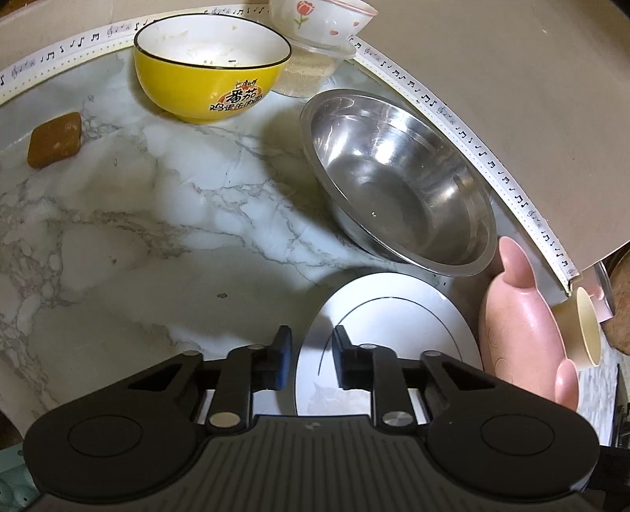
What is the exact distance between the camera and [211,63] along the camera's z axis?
239 mm

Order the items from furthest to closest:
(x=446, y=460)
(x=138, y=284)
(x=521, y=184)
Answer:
(x=521, y=184) > (x=138, y=284) > (x=446, y=460)

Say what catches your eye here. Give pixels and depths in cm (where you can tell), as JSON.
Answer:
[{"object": "thin dark ring", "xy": [394, 327]}, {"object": "yellow ceramic bowl", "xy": [209, 67], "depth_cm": 15.0}, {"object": "shiny steel bowl", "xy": [402, 181], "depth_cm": 28.7}]

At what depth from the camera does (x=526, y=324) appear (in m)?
0.261

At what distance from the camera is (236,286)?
0.178m

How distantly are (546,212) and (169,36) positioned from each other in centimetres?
42.9

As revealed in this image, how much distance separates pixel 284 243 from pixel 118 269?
0.112 m

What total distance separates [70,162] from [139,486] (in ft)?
0.776

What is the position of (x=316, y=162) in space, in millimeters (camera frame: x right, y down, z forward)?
(3, -61, 173)

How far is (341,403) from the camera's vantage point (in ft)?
0.524

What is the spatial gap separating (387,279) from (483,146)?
8.30 inches

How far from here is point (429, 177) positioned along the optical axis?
27.7 centimetres

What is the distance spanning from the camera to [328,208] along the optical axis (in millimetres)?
215

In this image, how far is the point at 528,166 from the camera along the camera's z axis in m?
0.245

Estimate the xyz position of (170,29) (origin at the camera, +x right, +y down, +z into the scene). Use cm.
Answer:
(-12.9, -21.2, 18.4)

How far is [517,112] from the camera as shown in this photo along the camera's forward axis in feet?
0.725

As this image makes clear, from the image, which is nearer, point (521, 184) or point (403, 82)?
point (521, 184)

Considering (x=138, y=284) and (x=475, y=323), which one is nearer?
(x=138, y=284)
